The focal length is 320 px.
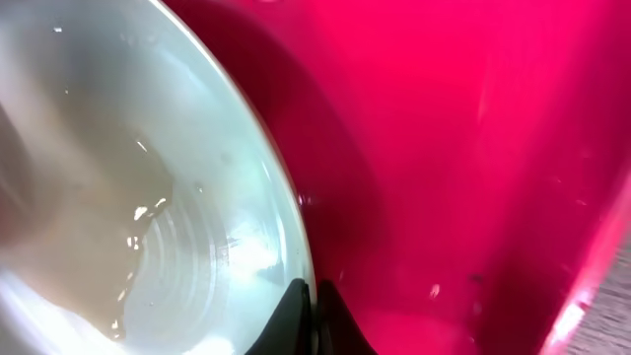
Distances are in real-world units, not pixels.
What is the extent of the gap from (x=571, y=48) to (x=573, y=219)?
40 millimetres

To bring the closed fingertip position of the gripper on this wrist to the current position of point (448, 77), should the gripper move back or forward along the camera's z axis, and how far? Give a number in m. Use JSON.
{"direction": "back", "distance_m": 0.018}

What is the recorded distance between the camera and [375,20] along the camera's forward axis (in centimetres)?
7.8

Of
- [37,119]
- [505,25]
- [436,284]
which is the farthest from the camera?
[37,119]

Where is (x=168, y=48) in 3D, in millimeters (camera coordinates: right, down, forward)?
(-42, -37, 92)

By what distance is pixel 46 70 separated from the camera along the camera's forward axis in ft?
0.345

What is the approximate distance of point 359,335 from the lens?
62 mm

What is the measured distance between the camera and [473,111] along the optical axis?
7.7 centimetres

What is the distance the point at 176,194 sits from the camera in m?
0.104

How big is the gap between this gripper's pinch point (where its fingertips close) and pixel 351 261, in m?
0.015

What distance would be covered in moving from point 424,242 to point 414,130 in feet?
0.102

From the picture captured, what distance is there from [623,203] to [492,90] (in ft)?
0.131

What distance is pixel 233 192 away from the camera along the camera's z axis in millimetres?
98

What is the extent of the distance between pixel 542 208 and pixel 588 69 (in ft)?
0.107

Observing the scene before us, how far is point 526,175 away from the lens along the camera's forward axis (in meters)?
0.077

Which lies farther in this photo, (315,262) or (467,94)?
(315,262)

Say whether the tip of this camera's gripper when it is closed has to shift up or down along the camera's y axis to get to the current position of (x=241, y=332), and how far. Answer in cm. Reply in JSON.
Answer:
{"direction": "down", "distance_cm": 1.9}

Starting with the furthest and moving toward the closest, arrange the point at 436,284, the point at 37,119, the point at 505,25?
the point at 37,119, the point at 436,284, the point at 505,25

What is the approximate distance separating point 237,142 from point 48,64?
7.1 cm

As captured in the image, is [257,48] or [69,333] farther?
[69,333]

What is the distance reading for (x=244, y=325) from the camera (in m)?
0.109

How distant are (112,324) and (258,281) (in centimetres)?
6.9

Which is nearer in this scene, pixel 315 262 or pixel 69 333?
pixel 315 262

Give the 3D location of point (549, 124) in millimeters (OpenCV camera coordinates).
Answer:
(55, -12, 73)

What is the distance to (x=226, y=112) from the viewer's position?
9.2 centimetres

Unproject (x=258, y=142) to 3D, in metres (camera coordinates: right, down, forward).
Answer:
(-0.015, -0.010, 0.092)

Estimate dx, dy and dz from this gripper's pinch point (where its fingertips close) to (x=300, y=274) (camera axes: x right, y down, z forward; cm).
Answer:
(-0.4, -0.5, 0.3)
